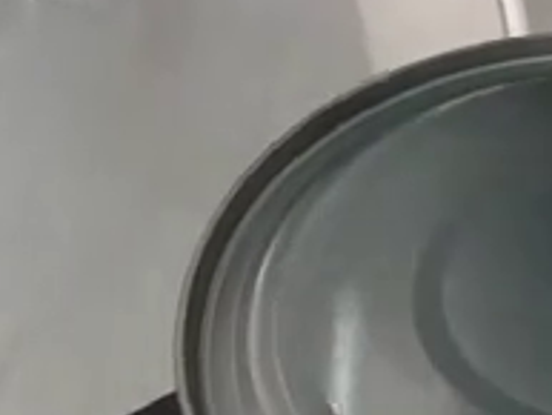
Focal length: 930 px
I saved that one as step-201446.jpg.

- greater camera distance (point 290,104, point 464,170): point 290,104
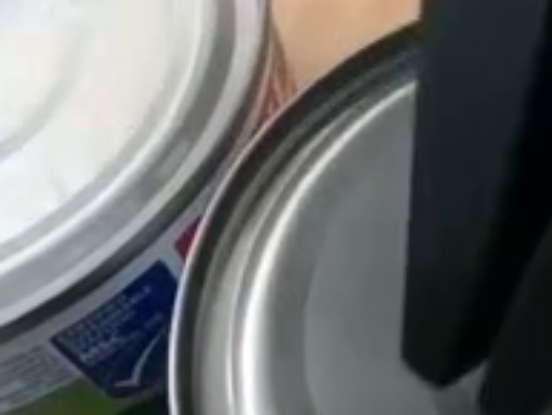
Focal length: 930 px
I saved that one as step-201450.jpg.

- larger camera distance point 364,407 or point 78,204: point 78,204
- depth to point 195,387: 8.5 cm
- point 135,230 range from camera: 10.7 cm
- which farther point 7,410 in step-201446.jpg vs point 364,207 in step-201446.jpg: point 7,410 in step-201446.jpg
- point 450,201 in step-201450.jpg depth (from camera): 6.3 cm
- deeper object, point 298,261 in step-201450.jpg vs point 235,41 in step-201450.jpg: point 235,41 in step-201450.jpg
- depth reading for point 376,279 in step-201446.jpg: 9.2 cm
